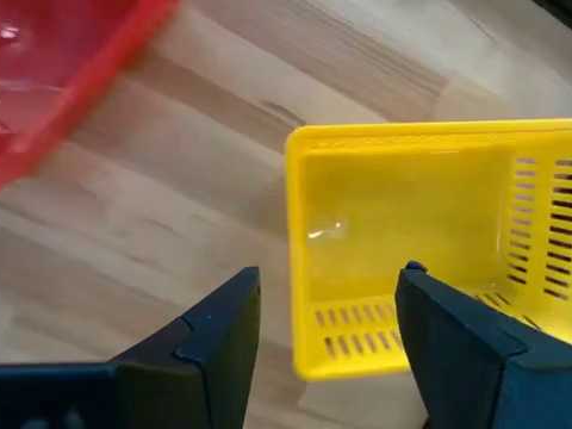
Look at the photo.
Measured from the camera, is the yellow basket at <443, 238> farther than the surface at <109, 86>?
yes

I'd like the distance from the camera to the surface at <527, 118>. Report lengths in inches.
about 9.1 in

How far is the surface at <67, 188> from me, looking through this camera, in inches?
about 8.1 in

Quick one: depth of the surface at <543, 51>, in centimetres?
about 22.4 cm

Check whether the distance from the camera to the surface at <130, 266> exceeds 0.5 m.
no

